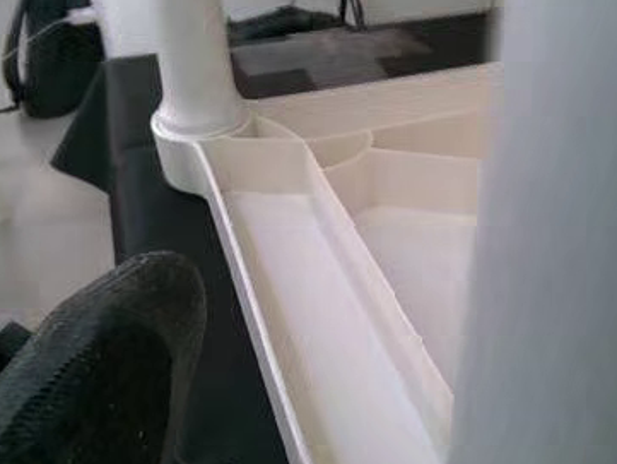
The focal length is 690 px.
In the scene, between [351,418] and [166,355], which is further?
[351,418]

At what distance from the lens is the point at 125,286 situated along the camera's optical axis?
87mm

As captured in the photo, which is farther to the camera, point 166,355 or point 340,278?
point 340,278

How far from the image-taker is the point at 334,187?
370 millimetres

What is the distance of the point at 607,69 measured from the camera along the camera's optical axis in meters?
0.071

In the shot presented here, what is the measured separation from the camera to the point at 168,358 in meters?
0.085

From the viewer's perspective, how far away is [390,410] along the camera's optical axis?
240 mm

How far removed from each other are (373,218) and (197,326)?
0.906ft

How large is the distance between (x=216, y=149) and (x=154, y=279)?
11.22 inches

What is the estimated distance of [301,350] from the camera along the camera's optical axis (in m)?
0.262

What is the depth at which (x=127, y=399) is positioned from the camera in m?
0.076

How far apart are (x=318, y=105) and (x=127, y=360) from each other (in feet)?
1.111

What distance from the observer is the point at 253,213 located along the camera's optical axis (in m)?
0.342

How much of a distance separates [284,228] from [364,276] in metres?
0.058

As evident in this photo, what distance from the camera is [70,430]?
0.225 ft

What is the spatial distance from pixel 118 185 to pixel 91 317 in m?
0.349

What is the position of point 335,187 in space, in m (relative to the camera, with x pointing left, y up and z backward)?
(-0.015, 0.024, -0.371)

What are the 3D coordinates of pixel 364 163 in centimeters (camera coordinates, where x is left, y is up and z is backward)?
(-3.1, 3.7, -37.6)

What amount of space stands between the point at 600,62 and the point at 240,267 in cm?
23.1

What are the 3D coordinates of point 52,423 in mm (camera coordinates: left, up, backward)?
(24, -18, -68)
